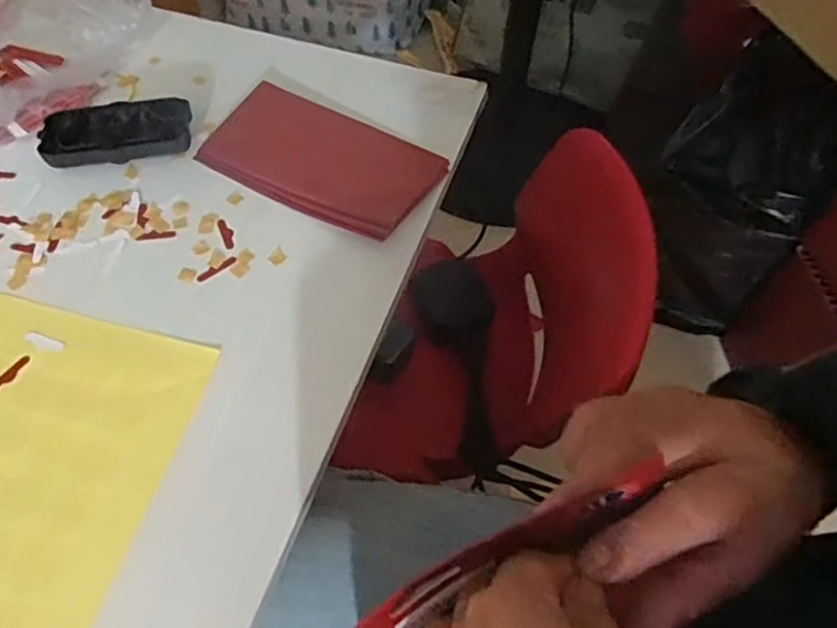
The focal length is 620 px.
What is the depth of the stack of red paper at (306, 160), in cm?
48.6
